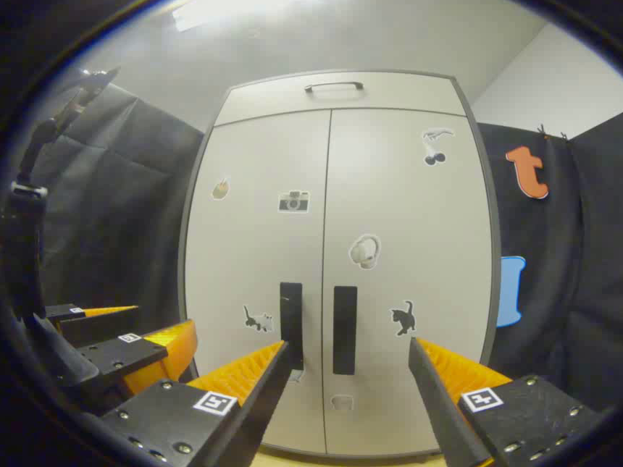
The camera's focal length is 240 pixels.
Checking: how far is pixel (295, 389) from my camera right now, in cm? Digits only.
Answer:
29.9
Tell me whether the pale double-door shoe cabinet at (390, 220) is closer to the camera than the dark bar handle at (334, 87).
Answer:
yes
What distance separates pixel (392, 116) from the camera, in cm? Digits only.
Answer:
34.8
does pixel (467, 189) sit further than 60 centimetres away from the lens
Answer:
no
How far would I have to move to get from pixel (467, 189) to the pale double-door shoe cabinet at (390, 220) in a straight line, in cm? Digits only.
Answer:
13.8
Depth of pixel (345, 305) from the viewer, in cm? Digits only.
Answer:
30.3
